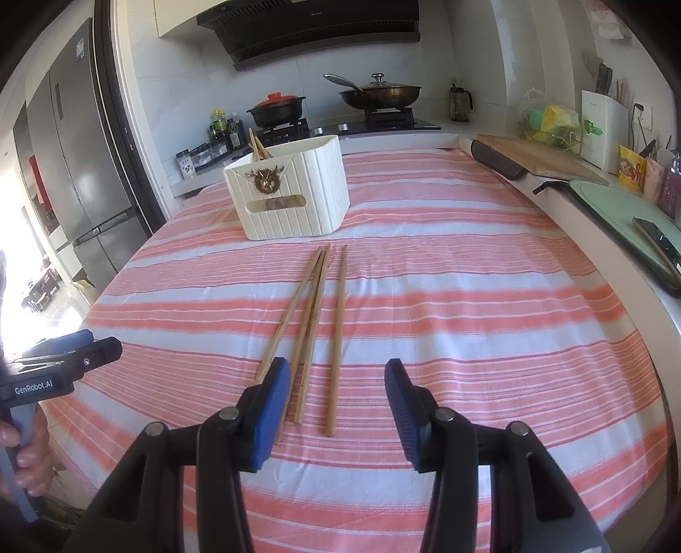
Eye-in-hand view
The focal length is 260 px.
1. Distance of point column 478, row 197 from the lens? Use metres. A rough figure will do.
About 0.39 m from the camera.
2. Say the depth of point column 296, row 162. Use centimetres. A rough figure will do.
About 30 cm.
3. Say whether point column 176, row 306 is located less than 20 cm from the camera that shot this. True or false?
False
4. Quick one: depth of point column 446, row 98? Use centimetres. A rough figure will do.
Maybe 94 cm.
